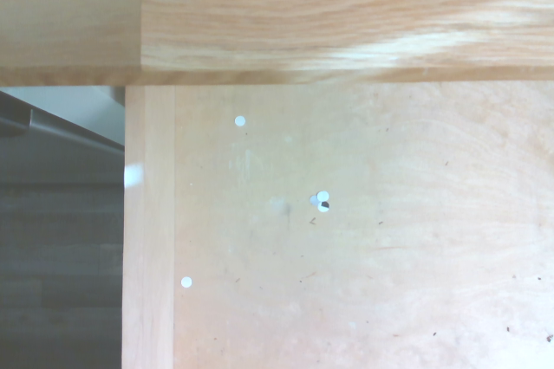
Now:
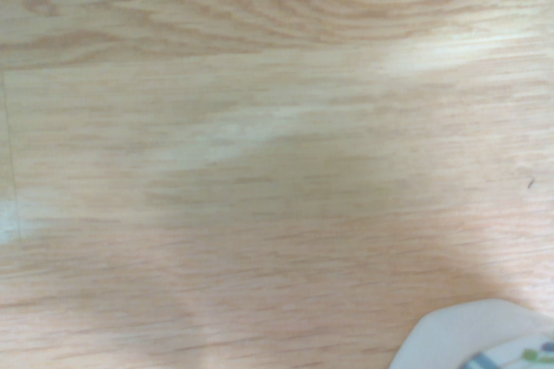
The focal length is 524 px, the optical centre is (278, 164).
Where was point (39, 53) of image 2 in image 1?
out of view
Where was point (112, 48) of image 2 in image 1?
out of view
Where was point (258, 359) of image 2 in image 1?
out of view
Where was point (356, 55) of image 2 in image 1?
out of view
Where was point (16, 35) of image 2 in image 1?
out of view
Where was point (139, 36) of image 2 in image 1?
out of view
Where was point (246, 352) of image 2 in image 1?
out of view
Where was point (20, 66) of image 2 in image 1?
out of view
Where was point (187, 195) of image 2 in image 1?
out of view
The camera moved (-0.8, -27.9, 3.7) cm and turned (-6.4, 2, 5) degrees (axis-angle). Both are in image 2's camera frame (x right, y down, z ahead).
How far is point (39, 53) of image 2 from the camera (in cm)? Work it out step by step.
In image 1: out of view, so can't triangulate
Estimated depth ≈ 15.4 cm
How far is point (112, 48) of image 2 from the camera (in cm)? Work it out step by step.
In image 1: out of view, so can't triangulate
Estimated depth ≈ 15.5 cm
